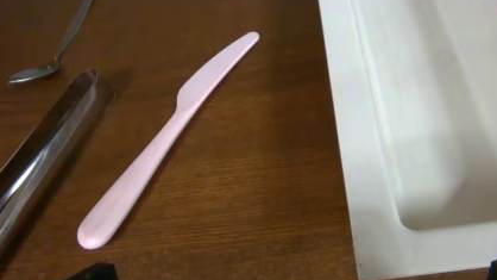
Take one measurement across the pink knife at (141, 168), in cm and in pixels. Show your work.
Actual size ≈ 16.5 cm
Endpoints: (83, 247), (237, 39)
Size in the image = √((237 − 83)² + (247 − 39)²) = 259 px
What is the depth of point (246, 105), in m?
0.249
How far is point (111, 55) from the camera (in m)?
0.297
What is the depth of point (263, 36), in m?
0.280
